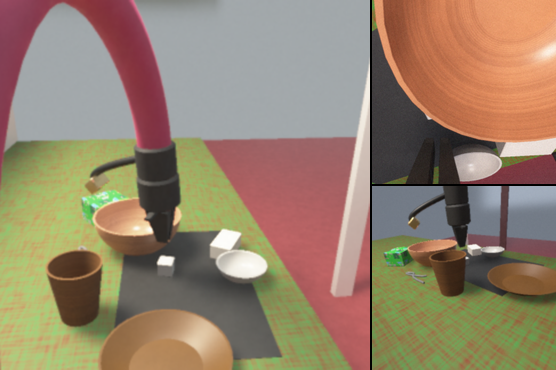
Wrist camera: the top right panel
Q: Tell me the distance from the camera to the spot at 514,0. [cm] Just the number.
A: 13.5
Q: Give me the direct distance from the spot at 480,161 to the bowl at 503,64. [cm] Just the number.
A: 18.8
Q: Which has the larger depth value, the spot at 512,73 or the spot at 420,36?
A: spot at 512,73
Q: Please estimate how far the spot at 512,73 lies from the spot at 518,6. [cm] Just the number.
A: 5.4
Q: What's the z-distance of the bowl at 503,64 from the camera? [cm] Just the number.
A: 16.2
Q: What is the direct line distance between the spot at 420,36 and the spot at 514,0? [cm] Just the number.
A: 7.6
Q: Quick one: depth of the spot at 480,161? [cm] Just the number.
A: 29.2
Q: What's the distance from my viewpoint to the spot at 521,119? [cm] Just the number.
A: 15.1
